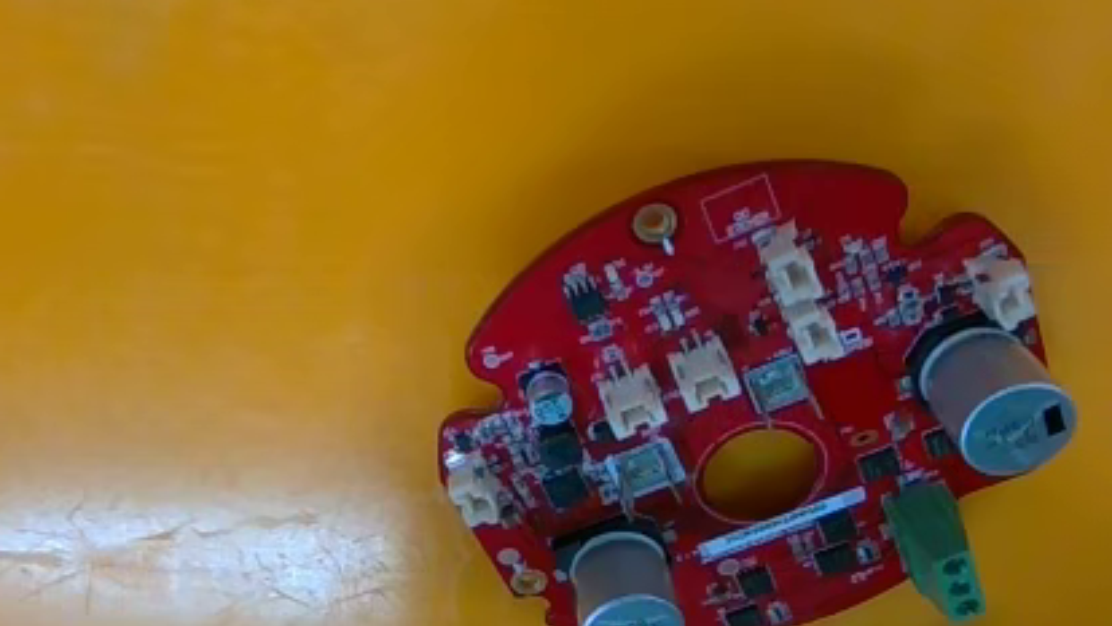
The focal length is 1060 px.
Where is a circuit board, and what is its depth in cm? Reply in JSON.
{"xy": [670, 329], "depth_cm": 15.4}
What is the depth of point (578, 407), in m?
0.161
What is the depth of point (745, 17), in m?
0.149
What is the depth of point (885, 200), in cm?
14.5
